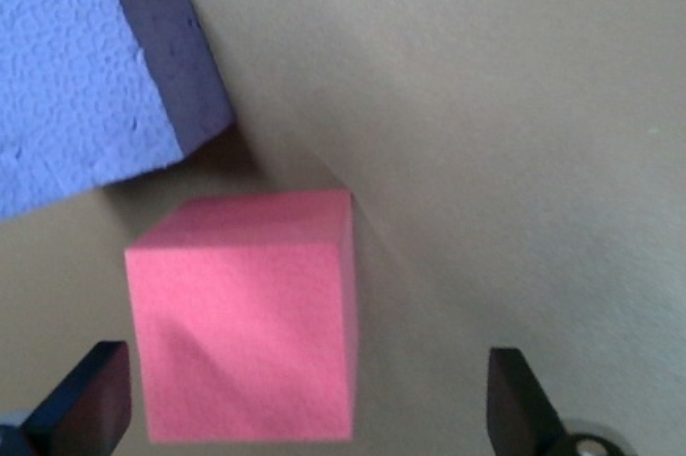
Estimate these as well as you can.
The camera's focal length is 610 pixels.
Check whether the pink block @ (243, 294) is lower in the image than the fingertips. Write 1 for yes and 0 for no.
0

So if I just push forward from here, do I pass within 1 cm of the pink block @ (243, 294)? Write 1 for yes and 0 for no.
0

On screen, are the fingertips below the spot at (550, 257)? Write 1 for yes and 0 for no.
1

